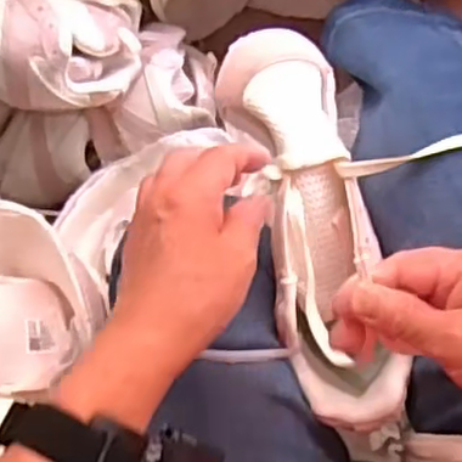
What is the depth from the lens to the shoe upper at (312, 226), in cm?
49.0
